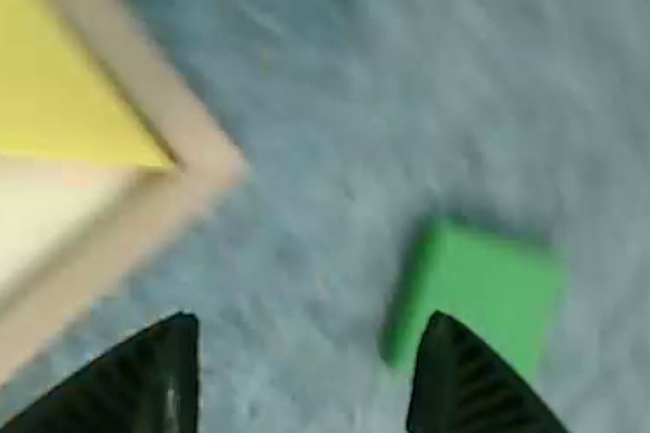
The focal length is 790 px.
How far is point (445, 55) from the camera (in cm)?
18.1
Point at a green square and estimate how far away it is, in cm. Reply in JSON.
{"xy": [497, 283], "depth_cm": 18.2}
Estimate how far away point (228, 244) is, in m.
0.174
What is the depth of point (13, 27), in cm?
14.7
